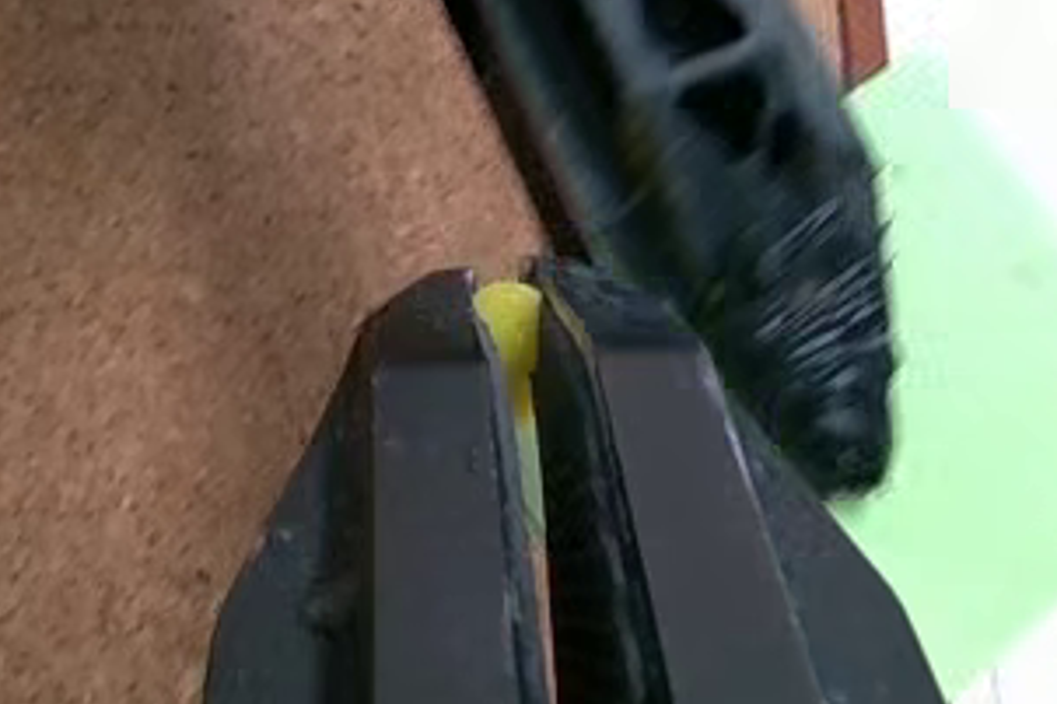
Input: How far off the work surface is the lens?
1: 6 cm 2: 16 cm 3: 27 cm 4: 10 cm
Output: 2
